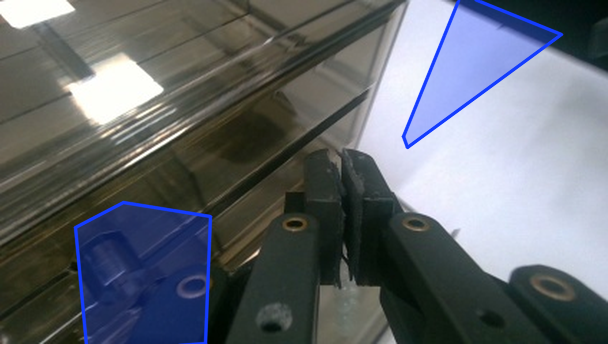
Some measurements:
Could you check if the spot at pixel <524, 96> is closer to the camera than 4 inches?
no
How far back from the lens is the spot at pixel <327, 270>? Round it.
3 inches
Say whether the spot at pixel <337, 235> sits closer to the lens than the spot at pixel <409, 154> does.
yes
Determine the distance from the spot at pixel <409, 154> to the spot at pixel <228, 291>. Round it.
6 inches
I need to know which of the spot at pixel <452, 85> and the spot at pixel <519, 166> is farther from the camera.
the spot at pixel <452, 85>
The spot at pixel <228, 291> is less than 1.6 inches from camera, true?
no
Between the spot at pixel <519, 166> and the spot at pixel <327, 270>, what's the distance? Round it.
7 inches
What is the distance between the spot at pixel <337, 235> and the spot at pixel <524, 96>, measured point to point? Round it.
9 inches
